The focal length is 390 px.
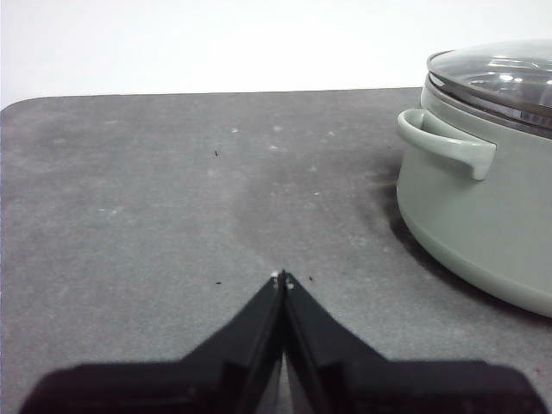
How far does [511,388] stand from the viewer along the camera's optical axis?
0.052 m

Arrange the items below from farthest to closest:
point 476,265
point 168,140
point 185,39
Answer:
point 185,39 → point 168,140 → point 476,265

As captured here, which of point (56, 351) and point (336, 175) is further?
point (336, 175)

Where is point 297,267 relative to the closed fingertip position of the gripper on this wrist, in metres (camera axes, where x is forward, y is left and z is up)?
(0.186, -0.012, -0.022)

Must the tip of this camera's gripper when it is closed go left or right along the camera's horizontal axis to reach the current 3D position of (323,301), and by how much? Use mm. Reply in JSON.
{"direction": "right", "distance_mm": 31}

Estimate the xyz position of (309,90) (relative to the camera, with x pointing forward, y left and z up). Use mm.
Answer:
(753, -52, 225)

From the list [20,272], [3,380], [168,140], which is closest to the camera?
[3,380]

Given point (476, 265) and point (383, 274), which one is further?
point (383, 274)

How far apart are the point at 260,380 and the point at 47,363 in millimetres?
215

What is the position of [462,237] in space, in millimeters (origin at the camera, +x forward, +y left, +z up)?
(271, -124, -21)

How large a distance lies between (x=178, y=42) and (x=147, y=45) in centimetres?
5.2

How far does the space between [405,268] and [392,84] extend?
57.1cm

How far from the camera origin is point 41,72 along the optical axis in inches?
26.15

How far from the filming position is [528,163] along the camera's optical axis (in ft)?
0.738

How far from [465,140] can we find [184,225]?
244 millimetres

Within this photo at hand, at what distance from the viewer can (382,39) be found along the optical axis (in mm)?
737

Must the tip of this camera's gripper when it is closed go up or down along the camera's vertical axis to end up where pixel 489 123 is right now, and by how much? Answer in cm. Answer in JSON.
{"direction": "up", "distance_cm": 7.7}

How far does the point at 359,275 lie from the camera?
31.3 cm

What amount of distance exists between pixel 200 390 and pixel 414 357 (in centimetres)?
22.9

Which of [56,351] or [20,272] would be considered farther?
[20,272]

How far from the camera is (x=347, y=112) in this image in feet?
2.122

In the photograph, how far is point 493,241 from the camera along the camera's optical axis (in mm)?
254

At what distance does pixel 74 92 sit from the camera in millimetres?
691

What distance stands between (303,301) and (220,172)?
365 millimetres

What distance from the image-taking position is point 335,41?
0.725 metres

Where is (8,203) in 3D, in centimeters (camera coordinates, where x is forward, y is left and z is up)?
(39.1, 27.3, 0.4)

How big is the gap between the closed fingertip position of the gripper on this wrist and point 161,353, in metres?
0.153
